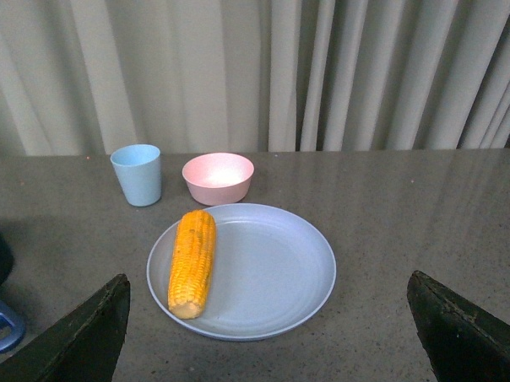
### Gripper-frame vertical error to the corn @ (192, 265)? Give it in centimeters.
17.1 down

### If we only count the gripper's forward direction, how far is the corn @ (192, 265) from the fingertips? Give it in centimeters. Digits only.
21.1

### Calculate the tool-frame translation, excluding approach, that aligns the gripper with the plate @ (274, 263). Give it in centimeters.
3.6 to the right; 20.9 down

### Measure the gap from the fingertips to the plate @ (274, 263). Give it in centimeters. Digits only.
33.5

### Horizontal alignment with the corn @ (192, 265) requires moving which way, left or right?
left

